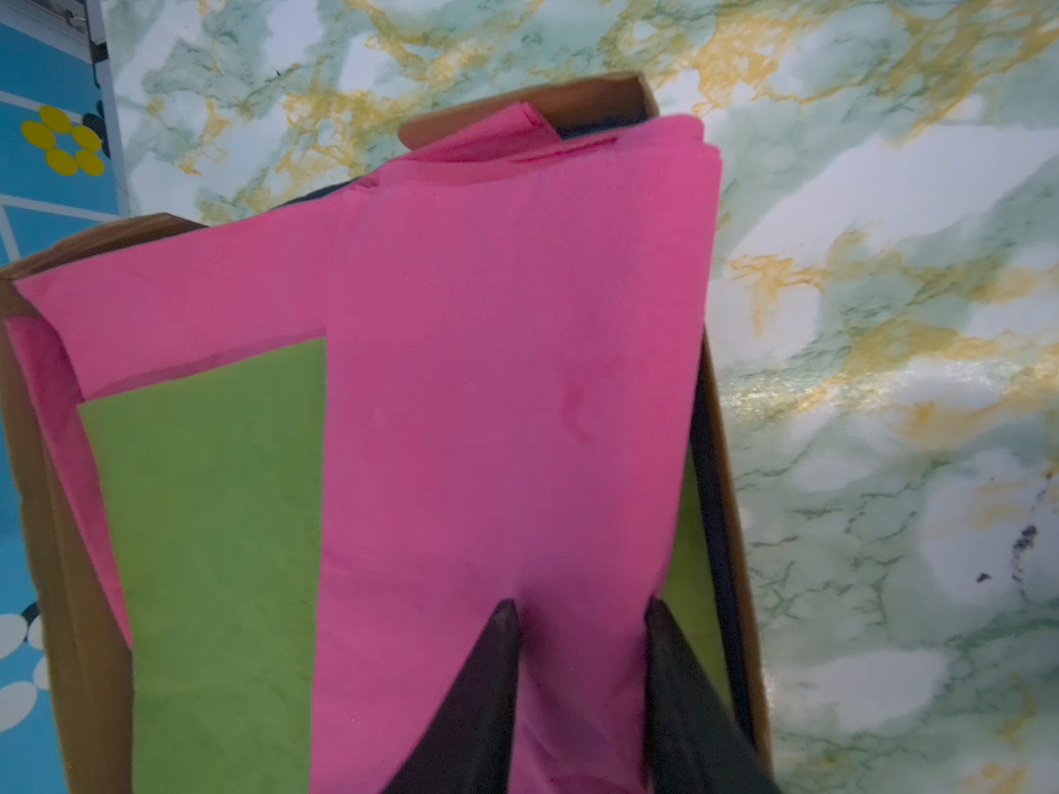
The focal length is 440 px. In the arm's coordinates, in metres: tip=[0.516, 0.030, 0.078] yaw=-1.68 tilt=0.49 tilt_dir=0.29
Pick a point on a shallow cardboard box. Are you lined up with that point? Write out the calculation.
Shallow cardboard box: pixel (51, 550)
Where the gripper would land: (570, 624)
Gap right in the image ≈ -0.173 m
Gap up in the image ≈ -0.003 m
Image right, in the arm's axes = (cos(yaw), sin(yaw)) = (cos(-1.68), sin(-1.68)) = (-0.109, -0.994)
Image up, in the arm's axes = (-sin(yaw), cos(yaw)) = (0.994, -0.109)
Move = gap right × image right + gap up × image up = -0.173 × (-0.109, -0.994) + (-0.003) × (0.994, -0.109) = (0.016, 0.172) m
New position = tip + move = (0.516, 0.030) + (0.016, 0.172) = (0.532, 0.202) m
Distance to move = √(0.016² + 0.172²) = 0.173 m
Lined up (within 0.02 m)? 0.173 ≥ 0.02, so no
